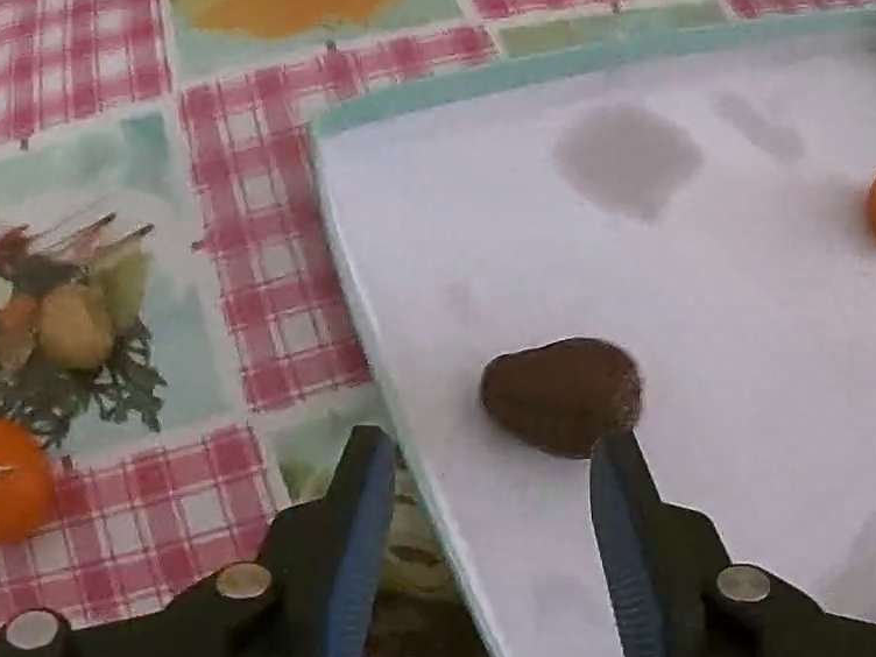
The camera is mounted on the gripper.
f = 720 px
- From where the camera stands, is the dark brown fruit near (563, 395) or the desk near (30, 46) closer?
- It looks like the dark brown fruit is nearer.
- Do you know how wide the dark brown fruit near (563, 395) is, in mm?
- The dark brown fruit near (563, 395): about 43 millimeters.
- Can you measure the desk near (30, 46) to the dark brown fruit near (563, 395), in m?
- 0.248 meters or so.
